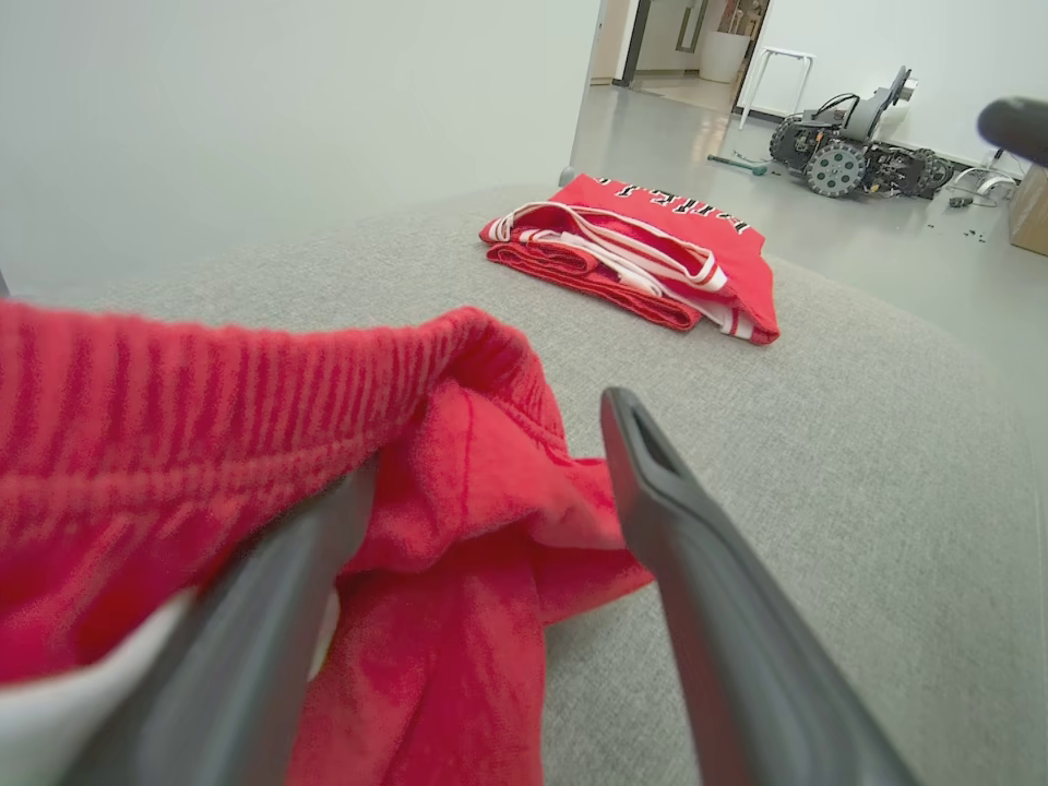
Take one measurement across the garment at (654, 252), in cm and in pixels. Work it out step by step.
Actual span ~ 17.0 cm
Edges: (526, 204), (772, 297)
Span in the image = sqrt((772 - 526)**2 + (297 - 204)**2) = 263 px
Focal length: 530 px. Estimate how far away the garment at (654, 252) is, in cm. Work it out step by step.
Depth = focal length * actual span / span in the image = 530 * 17.0 / 263 = 34.3 cm
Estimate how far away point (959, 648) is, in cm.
18.5
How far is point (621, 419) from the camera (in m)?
0.097
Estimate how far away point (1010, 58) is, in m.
2.524
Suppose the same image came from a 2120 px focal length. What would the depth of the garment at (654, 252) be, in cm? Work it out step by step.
Depth = focal length * actual span / span in the image = 2120 * 17.0 / 263 = 137.0 cm
